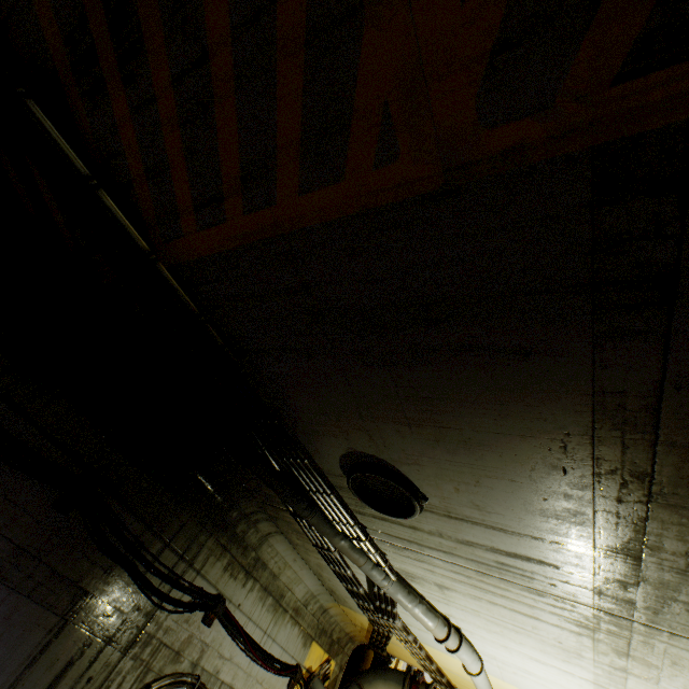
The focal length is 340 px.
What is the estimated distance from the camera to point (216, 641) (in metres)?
5.43

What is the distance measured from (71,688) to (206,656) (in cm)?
191

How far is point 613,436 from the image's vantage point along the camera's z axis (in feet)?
6.57

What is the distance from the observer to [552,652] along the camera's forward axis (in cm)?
414

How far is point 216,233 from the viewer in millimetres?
2424

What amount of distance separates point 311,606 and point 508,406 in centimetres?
747

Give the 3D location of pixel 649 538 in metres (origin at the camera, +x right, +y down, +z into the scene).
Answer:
(2.09, 1.33, 2.35)

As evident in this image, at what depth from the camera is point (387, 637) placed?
6.91 meters

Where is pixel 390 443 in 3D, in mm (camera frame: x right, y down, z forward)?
(401, 864, 3021)

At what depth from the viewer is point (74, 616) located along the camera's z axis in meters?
3.92

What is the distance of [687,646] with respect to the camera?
2893mm

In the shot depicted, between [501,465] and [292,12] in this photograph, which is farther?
[501,465]

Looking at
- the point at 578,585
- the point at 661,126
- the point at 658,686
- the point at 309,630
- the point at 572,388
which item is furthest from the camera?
the point at 309,630

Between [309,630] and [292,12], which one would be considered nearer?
[292,12]

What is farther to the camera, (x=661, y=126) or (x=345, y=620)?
(x=345, y=620)

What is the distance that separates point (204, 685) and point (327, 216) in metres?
6.91

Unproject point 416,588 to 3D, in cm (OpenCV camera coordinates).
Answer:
(101, 344, 486)

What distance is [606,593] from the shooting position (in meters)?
2.95

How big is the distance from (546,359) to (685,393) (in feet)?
2.01

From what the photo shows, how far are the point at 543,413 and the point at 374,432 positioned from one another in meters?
1.37

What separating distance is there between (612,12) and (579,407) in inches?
68.9

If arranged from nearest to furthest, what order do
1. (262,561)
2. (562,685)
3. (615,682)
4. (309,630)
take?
(615,682)
(562,685)
(262,561)
(309,630)

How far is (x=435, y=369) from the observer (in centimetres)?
229
